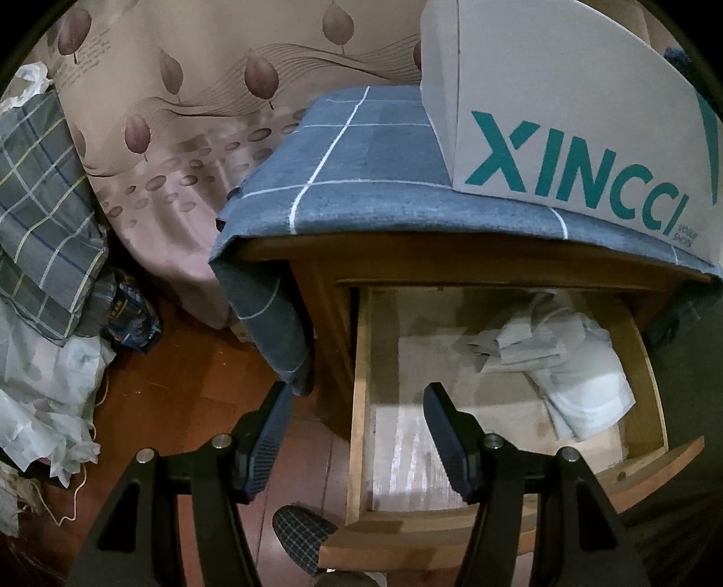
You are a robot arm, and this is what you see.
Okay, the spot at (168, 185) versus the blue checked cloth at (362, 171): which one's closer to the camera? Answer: Going with the blue checked cloth at (362, 171).
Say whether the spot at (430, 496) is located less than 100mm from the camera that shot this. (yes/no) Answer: No
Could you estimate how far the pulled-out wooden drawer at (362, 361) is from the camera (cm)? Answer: 24.3cm or so.
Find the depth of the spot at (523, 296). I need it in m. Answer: It's about 0.297m away.
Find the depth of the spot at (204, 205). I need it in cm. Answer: Maybe 44.7cm.
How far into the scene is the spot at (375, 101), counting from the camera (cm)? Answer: Around 26.2cm.
